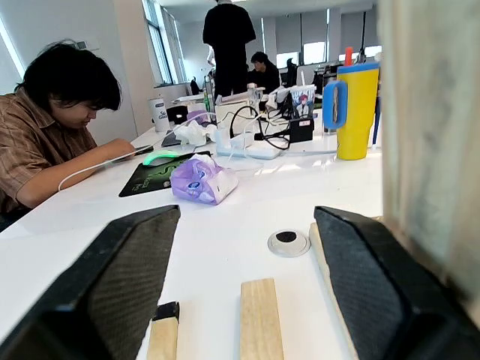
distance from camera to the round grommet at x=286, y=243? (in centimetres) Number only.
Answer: 31.3
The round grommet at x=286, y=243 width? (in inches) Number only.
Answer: 2.3
